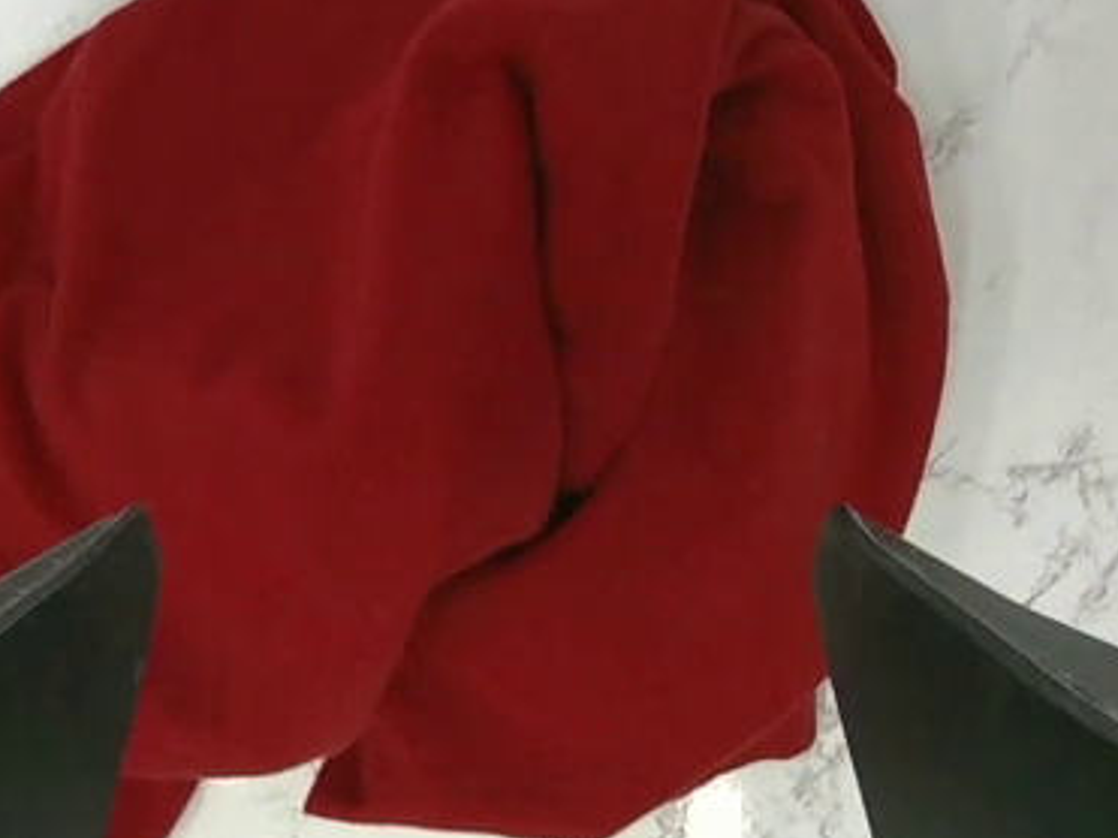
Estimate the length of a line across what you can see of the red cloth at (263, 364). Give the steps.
Real span: about 23.5 cm
Edge pixels: (73, 47), (548, 837)
Span in pixels = sqrt((548 - 73)^2 + (837 - 47)^2) = 922 px
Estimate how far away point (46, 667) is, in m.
0.11
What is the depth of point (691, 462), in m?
0.25
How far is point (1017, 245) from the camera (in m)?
0.31
